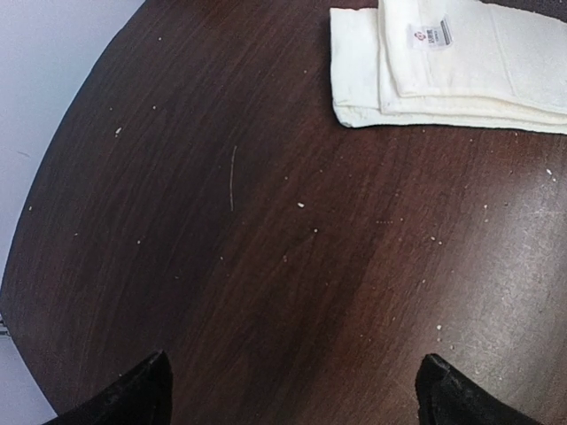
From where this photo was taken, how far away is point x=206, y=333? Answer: I'd estimate 210 mm.
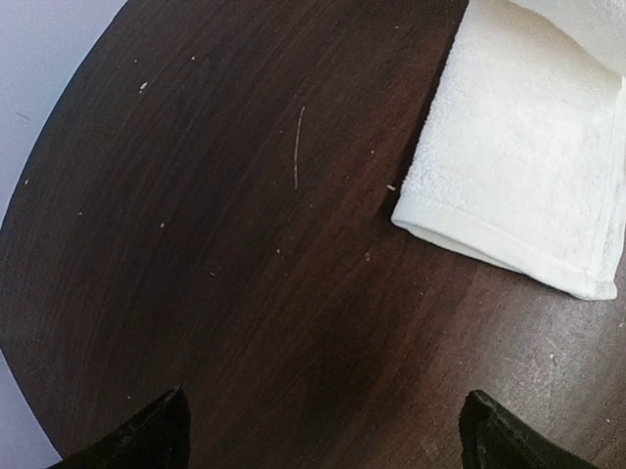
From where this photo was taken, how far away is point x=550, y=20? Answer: I'd estimate 147 mm.
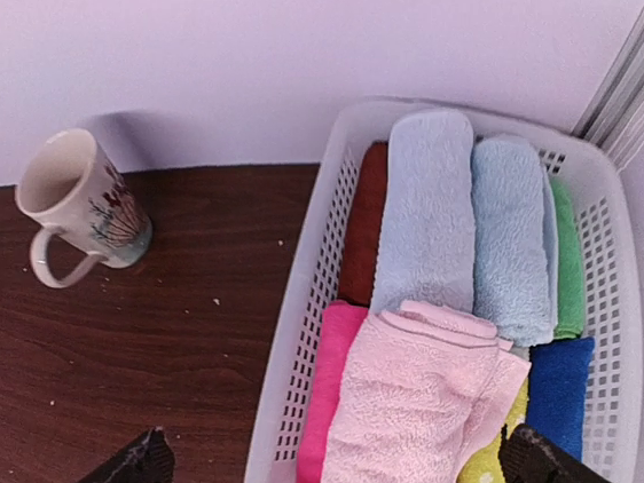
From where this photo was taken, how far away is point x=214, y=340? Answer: I'd estimate 348 mm.
